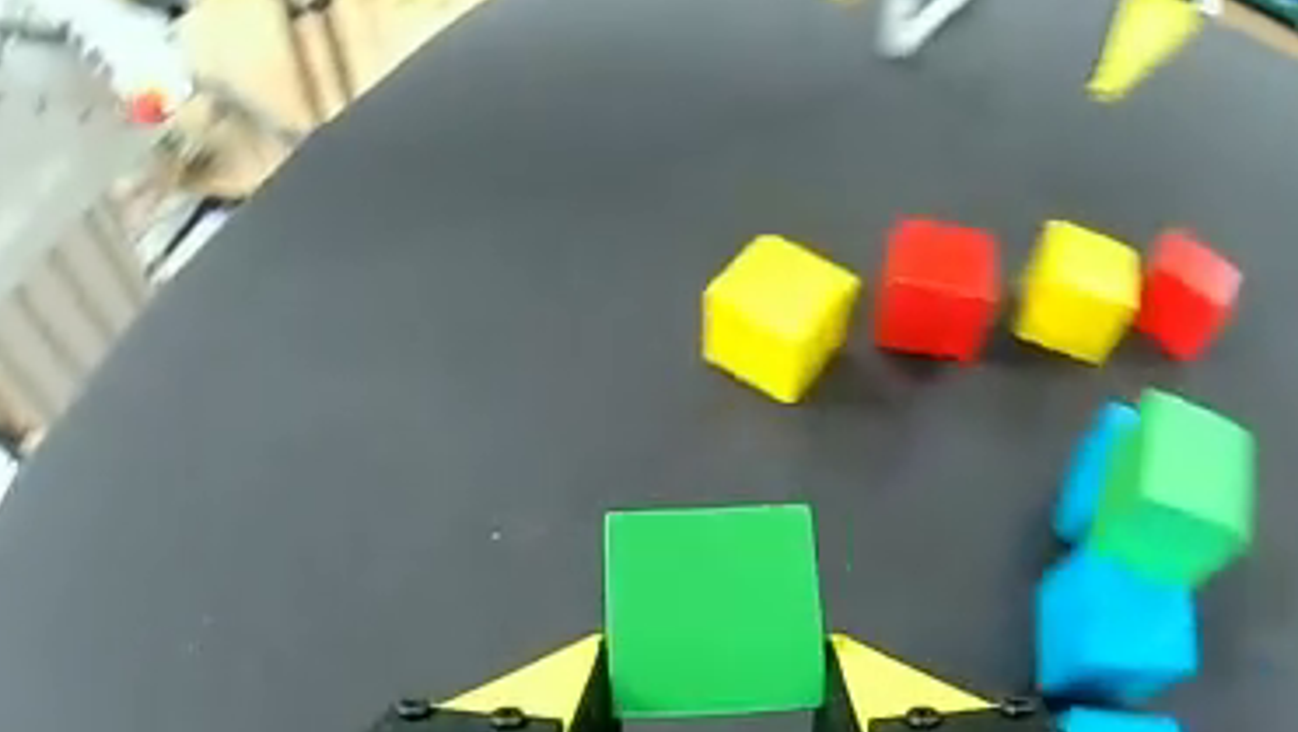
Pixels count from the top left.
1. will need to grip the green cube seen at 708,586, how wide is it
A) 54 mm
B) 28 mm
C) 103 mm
B)
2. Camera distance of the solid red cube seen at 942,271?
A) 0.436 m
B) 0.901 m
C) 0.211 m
C)
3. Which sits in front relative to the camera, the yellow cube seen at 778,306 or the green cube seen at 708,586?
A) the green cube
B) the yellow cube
A)
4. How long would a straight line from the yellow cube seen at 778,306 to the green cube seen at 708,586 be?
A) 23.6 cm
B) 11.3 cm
B)
